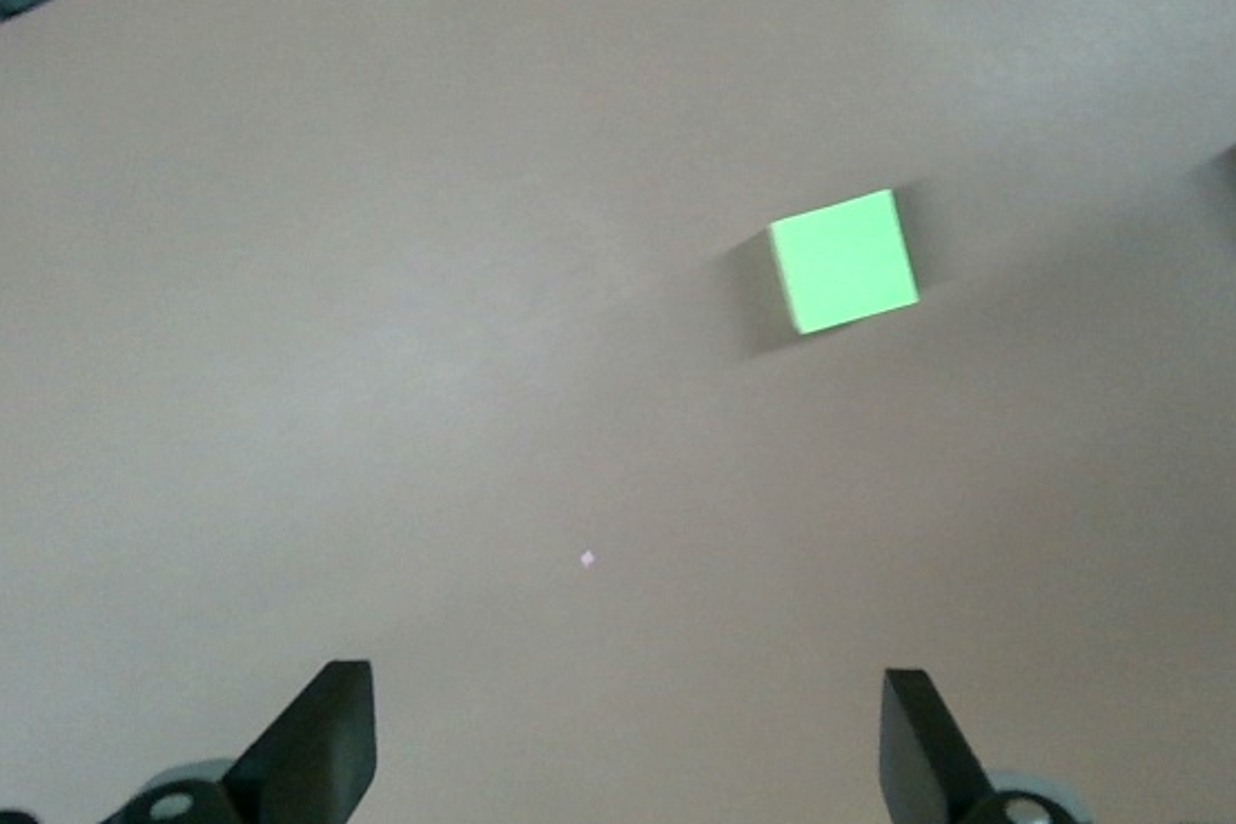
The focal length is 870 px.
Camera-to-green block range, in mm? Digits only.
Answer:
449
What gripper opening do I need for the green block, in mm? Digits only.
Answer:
64
